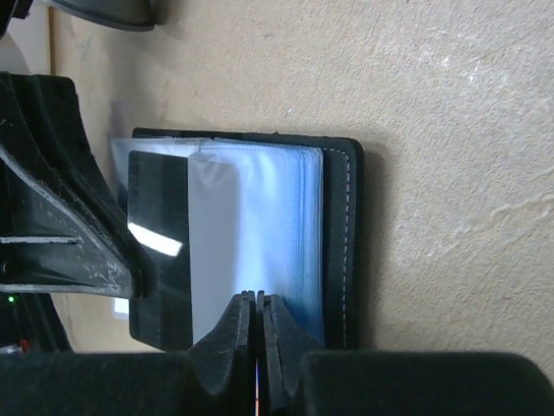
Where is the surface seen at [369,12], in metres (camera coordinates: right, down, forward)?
(0.026, -0.055, 0.123)

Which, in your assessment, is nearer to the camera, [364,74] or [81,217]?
[364,74]

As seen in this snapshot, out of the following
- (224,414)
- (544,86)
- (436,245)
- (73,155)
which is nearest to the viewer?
(224,414)

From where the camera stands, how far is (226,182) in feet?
0.524

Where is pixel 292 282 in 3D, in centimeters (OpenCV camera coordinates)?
(0.5, 2.4, 14.3)

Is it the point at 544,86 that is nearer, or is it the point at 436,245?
the point at 544,86

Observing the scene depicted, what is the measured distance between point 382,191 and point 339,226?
0.016 metres

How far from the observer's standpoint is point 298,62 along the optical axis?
5.70 inches

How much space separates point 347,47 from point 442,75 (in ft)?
0.106

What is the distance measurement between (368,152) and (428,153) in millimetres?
19

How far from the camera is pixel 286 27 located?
14.8 cm

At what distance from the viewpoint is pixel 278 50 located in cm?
15.2

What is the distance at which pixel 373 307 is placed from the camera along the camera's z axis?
132 millimetres

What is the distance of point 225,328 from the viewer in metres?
0.102

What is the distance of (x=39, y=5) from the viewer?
12.85 inches

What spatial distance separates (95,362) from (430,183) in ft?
0.324

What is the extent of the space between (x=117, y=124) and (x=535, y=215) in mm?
228

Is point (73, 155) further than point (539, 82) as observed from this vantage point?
Yes

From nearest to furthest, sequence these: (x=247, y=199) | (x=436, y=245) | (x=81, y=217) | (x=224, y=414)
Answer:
(x=224, y=414) → (x=436, y=245) → (x=247, y=199) → (x=81, y=217)

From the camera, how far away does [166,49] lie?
0.209 m

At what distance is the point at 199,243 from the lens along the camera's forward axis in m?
0.172

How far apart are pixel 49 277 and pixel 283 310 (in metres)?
0.136

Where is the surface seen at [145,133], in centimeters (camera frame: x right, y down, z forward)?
(-6.4, -3.6, 21.1)
